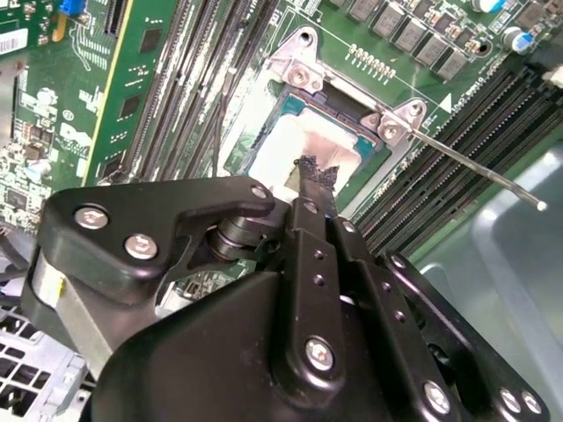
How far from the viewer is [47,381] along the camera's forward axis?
228mm

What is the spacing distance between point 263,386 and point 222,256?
2.16 inches

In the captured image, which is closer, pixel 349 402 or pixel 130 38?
pixel 349 402

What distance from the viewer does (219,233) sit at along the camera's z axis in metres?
0.109

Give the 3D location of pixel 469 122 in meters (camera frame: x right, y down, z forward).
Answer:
(0.081, -0.037, 0.148)

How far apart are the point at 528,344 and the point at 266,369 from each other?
0.390 ft

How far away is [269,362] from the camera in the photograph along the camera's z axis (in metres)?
0.064

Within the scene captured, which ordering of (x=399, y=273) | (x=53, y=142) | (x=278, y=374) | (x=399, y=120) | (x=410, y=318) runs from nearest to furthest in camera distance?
(x=278, y=374)
(x=410, y=318)
(x=399, y=273)
(x=399, y=120)
(x=53, y=142)

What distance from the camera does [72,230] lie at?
0.065 metres

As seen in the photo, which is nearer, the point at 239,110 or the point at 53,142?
the point at 239,110

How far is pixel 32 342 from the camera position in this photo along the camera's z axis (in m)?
0.239

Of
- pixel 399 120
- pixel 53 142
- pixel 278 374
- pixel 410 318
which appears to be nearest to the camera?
pixel 278 374

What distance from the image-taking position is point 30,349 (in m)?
0.236

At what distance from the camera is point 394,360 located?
0.071m

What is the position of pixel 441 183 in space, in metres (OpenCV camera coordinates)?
(0.080, -0.013, 0.172)

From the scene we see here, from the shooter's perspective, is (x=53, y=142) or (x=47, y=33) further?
(x=53, y=142)

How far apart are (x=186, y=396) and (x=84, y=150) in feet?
0.548

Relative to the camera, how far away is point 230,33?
0.455 feet

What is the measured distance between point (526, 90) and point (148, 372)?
16.4 cm

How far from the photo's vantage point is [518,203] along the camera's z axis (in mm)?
164

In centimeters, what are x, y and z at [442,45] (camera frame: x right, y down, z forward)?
(6.1, -6.1, 12.9)

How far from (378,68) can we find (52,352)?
27.3 cm
